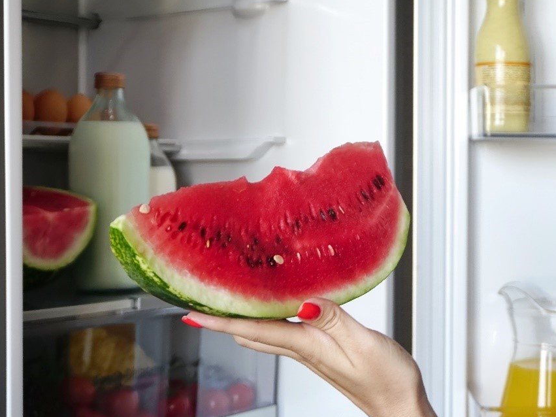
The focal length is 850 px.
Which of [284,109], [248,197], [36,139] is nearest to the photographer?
[248,197]

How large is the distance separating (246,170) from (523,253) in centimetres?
49

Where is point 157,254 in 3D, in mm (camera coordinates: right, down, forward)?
(-114, 43, 811)

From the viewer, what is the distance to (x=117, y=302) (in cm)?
126

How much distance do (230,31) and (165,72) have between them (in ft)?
0.50

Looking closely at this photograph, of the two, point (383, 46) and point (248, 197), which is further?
point (383, 46)

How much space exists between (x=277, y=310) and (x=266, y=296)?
2cm

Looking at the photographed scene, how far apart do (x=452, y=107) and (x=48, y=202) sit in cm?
63

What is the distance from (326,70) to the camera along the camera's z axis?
1.41 meters

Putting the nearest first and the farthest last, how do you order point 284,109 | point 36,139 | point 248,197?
point 248,197 → point 36,139 → point 284,109

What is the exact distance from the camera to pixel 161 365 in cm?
137

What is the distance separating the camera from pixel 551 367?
4.30ft

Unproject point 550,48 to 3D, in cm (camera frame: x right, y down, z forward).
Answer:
(45, -27, 140)

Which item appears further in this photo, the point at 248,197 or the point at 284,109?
the point at 284,109

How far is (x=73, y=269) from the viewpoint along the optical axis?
1.31m

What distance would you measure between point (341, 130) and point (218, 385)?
48 centimetres

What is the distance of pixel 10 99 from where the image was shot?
0.93m

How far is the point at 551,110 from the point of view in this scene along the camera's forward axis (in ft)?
4.35

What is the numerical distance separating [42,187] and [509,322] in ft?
2.54

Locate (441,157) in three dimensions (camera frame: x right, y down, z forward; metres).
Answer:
(0.26, -0.08, 1.37)

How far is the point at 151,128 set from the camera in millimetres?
1379

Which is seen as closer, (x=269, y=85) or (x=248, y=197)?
(x=248, y=197)

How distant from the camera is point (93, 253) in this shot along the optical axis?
129cm
